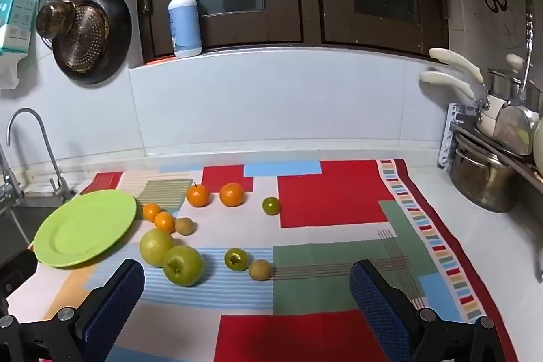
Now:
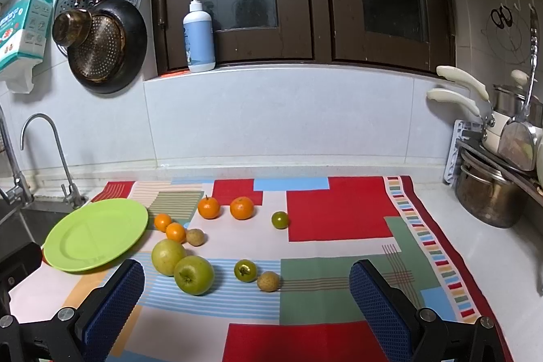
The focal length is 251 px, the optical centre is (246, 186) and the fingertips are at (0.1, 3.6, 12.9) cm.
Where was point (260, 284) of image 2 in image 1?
[251, 273]
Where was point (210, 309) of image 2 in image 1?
[201, 300]
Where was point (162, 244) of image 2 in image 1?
[150, 234]
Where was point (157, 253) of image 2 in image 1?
[145, 244]
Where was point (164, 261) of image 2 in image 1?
[152, 251]
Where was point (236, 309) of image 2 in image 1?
[228, 300]
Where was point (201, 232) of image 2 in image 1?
[190, 220]
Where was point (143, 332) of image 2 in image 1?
[134, 326]
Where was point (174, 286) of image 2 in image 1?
[164, 277]
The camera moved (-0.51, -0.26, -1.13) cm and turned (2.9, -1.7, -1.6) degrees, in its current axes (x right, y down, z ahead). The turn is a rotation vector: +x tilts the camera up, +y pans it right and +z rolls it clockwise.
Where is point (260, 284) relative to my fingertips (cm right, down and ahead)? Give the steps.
Match in image 1: (251, 273)
Lens distortion: small
Without the rotation = (251, 273) rotated by (-2.9, 1.7, 1.6) degrees = (256, 288)
Disparity in x = 256 - 260 = -4 px, too small to triangulate
Depth by eye: about 28.3 cm
Right of the camera: about 1.6 cm
Down from the camera: about 11.7 cm
Offset = (right, down, depth) - fingertips = (1.6, 11.7, 28.3) - (0.1, 3.6, 12.9) = (1.5, 8.1, 15.4) cm
Between the fingers? no
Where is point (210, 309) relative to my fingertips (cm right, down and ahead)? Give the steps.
Match in image 1: (201, 300)
Lens distortion: too large to triangulate
Depth by eye: about 27.1 cm
Right of the camera: about -4.3 cm
Down from the camera: about 14.6 cm
Offset = (right, down, depth) - fingertips = (-4.3, 14.6, 27.1) - (0.1, 3.6, 12.9) = (-4.4, 11.0, 14.2) cm
Between the fingers? no
